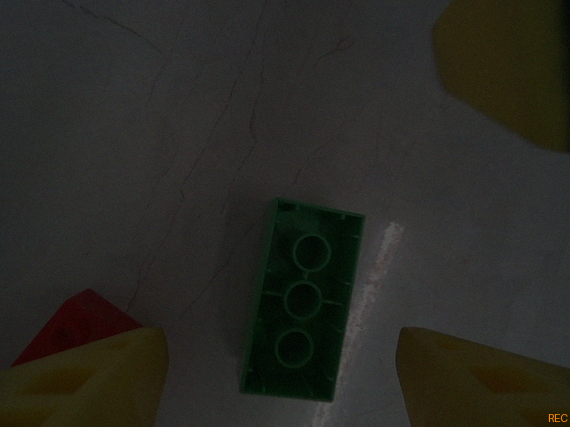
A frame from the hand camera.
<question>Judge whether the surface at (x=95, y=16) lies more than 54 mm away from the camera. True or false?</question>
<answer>true</answer>
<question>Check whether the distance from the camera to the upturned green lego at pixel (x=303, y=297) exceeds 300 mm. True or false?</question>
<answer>false</answer>
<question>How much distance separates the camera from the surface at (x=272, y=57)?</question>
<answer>137 mm</answer>
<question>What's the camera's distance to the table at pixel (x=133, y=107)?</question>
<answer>127 mm</answer>
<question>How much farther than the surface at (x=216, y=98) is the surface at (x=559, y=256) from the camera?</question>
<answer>26 mm</answer>
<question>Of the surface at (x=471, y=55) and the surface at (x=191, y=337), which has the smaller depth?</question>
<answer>the surface at (x=471, y=55)</answer>
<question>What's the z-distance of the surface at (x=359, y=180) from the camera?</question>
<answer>142 mm</answer>
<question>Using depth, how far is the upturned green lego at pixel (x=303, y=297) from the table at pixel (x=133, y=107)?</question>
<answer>93 mm</answer>
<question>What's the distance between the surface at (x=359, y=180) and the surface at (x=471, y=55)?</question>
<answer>78 mm</answer>
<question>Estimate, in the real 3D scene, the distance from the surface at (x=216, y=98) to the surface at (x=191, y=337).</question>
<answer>91 mm</answer>
